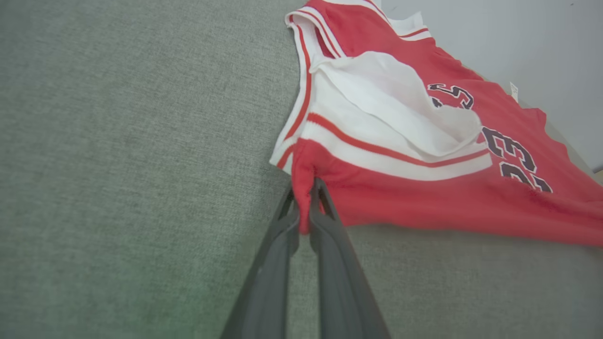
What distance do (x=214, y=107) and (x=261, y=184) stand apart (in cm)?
5.4

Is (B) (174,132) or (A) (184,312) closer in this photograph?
(A) (184,312)

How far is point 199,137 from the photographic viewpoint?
120 millimetres

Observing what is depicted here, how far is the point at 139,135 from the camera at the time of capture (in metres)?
0.109

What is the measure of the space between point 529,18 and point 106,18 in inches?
32.45

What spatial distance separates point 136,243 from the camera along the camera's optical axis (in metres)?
0.094

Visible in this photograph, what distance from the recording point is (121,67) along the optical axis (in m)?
0.121

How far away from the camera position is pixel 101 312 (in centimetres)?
8.2

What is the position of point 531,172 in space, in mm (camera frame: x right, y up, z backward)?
(237, 8, -227)

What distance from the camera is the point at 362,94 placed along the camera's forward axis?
0.156m

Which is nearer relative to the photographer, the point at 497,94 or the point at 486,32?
the point at 497,94

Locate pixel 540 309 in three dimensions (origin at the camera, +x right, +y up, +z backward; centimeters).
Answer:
(18.7, -10.2, -16.8)

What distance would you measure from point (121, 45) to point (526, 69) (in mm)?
913

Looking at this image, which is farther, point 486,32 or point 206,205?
point 486,32

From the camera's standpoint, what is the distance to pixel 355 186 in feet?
0.420

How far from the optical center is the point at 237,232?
0.361 ft

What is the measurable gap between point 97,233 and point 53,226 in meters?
0.016

